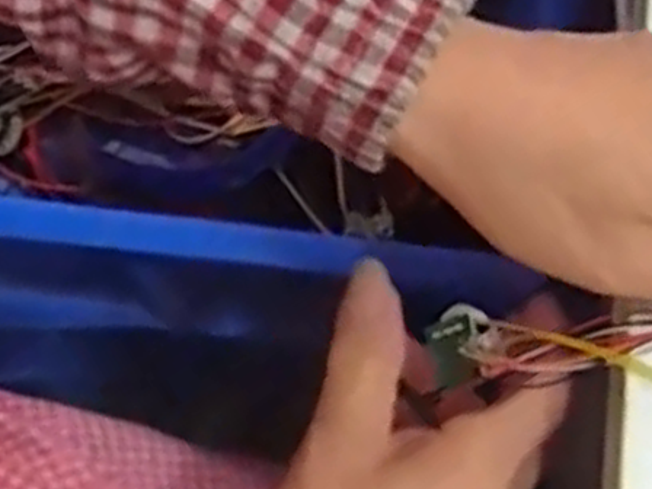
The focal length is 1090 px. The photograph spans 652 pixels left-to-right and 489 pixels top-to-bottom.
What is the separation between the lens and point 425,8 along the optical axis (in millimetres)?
263

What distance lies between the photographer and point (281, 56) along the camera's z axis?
10.20 inches

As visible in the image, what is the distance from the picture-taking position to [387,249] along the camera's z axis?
471 mm

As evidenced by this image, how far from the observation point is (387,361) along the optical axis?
1.120 ft

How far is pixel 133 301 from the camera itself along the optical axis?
27.36 inches

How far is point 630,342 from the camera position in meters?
0.313

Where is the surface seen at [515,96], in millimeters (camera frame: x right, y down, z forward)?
(46, -36, 261)

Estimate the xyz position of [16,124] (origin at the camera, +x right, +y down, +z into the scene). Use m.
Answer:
(-0.158, -0.062, 0.565)

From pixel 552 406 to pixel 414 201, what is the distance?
0.221 metres

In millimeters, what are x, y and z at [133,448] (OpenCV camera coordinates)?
(-82, 87, 475)

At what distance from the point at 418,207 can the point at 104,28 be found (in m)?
0.290

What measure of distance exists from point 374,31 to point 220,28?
0.037 m

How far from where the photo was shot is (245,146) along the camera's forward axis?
0.519 metres

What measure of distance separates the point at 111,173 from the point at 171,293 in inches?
6.68

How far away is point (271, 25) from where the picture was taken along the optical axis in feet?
0.839

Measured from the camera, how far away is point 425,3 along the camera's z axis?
0.264 metres

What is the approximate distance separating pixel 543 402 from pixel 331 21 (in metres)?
0.145

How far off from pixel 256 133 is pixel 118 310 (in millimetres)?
220
